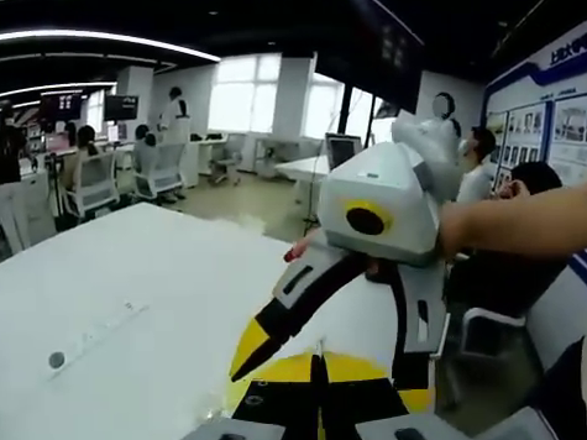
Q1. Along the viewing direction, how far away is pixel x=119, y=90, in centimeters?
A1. 483.4 cm

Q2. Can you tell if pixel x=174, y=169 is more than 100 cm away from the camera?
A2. Yes

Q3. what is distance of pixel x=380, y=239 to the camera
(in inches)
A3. 5.8 in

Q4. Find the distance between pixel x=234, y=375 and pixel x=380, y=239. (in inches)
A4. 5.3 in

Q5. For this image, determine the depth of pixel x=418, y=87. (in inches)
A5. 36.4 in

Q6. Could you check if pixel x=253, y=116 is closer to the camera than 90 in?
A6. No

